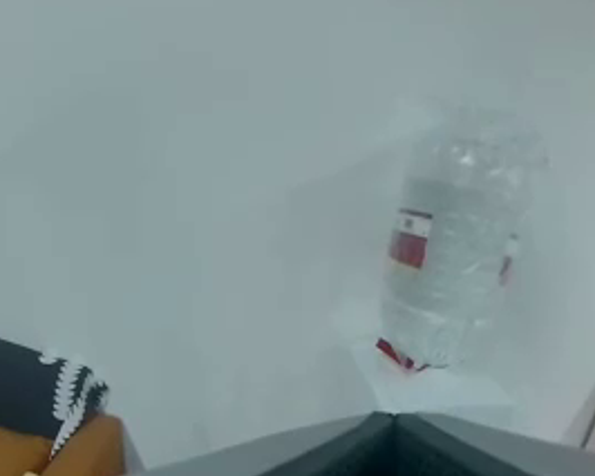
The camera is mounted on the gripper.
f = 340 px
What's the distance to the spot at (325, 238) from the camera position, in meters? Number only.
=> 0.764
depth from camera for the spot at (242, 191)
Use meters. Number only.
=> 0.749
Camera-to-spot at (529, 381) range, in meters? Number only.
=> 0.843
How far is it from the spot at (115, 150) over to the spot at (468, 331), in meters? Number only.
=> 0.817
Give me the range from the camera to the spot at (591, 43). Use meters. Number only.
=> 0.728
depth from camera for the spot at (220, 246)
Use meters. Number only.
=> 0.762
